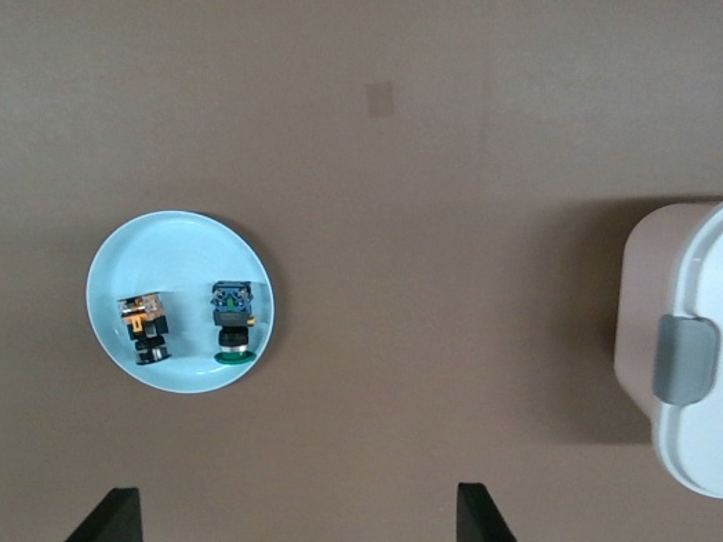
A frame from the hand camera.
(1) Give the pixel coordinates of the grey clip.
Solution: x=685, y=359
